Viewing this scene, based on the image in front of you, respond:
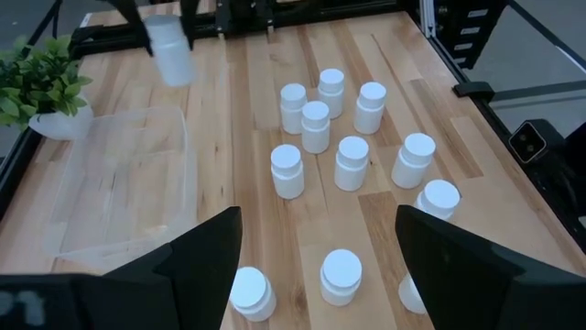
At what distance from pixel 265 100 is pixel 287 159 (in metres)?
0.203

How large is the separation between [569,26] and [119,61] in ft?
8.957

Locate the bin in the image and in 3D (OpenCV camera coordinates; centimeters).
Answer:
(119, 183), at (-25.6, 2.3, 43.0)

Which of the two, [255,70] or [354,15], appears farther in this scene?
[354,15]

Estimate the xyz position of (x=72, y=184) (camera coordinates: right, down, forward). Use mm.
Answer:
(-329, 25, 435)

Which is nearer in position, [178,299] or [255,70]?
[178,299]

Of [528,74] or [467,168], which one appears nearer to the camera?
[467,168]

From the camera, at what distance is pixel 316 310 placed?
12.47 inches

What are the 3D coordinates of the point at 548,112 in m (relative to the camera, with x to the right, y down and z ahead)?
(1.341, -0.296, 1.555)

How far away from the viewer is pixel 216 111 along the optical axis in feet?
1.666

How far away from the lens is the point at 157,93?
0.544 meters

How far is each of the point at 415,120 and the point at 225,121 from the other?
306 millimetres

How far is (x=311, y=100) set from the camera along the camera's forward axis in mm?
509

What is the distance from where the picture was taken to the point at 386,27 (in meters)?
0.629

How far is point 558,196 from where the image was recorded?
0.371m

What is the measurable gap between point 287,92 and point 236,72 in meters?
0.193

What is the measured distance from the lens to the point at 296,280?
0.336 m

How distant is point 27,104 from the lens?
0.382 metres
